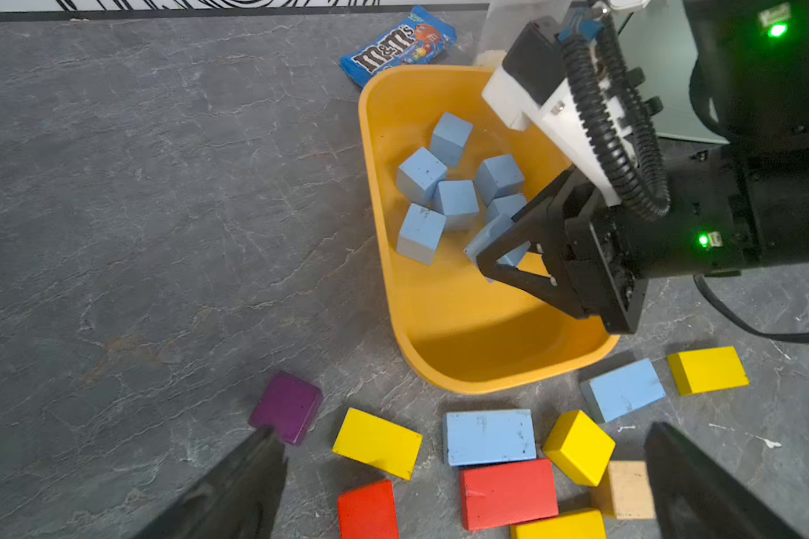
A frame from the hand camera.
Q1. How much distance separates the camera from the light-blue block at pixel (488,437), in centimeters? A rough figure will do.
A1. 26 centimeters

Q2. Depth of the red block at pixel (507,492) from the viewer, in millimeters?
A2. 244 millimeters

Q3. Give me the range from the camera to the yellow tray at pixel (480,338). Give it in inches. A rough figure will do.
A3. 12 inches

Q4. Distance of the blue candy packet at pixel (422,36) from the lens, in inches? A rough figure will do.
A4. 17 inches

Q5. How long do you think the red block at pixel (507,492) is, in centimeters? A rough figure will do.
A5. 6 centimeters

